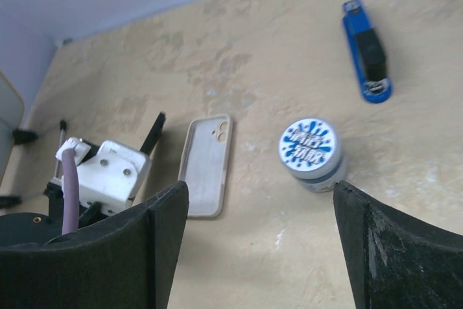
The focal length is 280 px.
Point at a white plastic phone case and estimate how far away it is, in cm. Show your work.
Pixel: (206, 151)
Edges: (197, 216), (210, 117)
Size in the image = √((210 − 197)² + (216 − 117)²) = 100 px
True size ≈ 15.4 cm
Depth = focal length × true size ÷ size in the image = 280 × 15.4 ÷ 100 = 43.1 cm
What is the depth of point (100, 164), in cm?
23.8
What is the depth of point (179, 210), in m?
0.134
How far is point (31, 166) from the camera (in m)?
0.587
